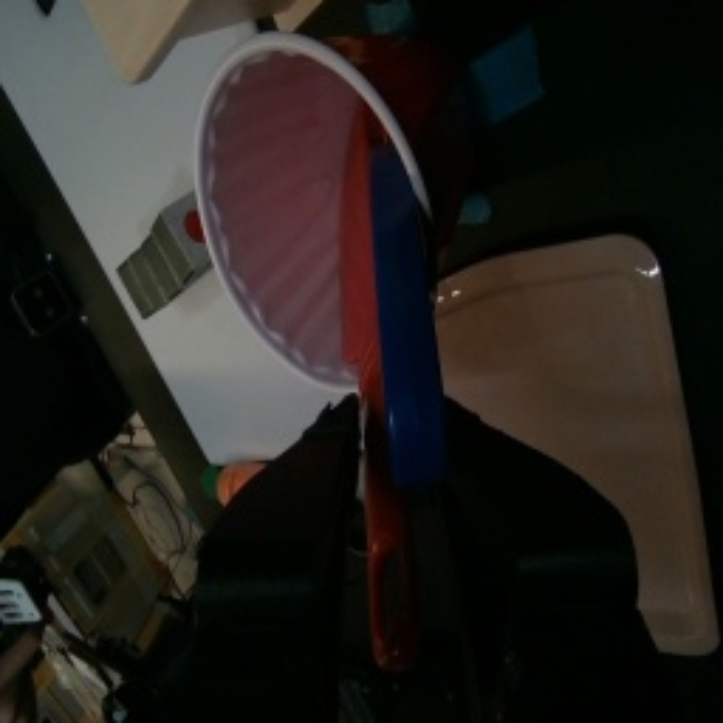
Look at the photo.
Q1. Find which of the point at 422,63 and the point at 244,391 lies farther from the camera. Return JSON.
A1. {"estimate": "point at 244,391"}

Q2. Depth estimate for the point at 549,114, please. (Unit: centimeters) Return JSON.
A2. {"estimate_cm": 19.8}

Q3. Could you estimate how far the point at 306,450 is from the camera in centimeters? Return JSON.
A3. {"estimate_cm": 10.5}

